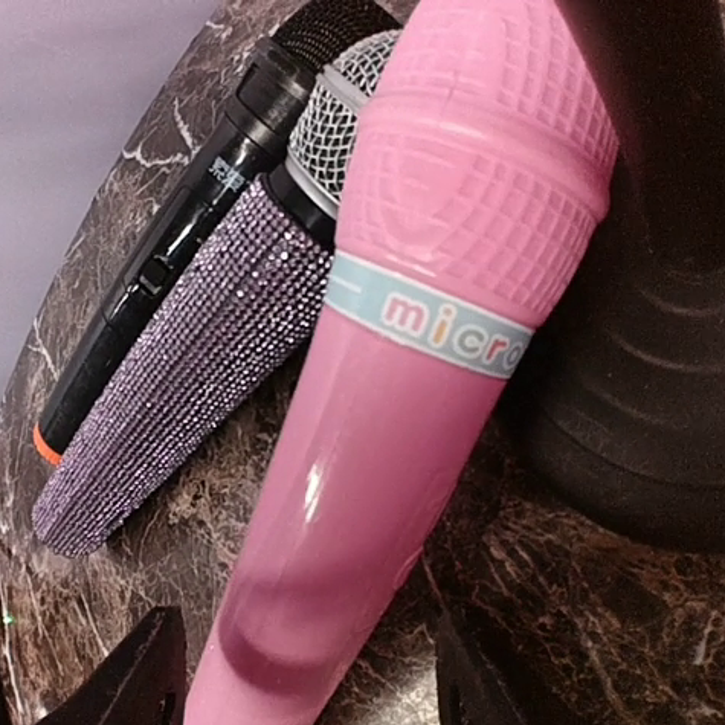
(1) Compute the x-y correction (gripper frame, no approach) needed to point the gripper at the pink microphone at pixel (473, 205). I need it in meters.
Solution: The gripper should go 0.023 m right and 0.078 m up.
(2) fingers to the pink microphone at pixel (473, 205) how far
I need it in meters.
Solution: 0.082 m in a straight line.
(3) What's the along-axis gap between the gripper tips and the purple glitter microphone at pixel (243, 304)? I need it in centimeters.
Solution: 6.7 cm forward.
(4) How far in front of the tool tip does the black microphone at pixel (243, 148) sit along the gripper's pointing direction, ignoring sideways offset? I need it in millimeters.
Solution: The black microphone at pixel (243, 148): 103 mm.
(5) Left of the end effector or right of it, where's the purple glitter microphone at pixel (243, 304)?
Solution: Left!
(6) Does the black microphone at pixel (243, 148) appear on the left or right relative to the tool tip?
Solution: For the black microphone at pixel (243, 148), it's left.
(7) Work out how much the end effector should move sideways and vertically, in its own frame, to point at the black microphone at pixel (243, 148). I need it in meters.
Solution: Go 0.021 m left and 0.083 m up.
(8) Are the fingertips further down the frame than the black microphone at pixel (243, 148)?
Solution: Yes.
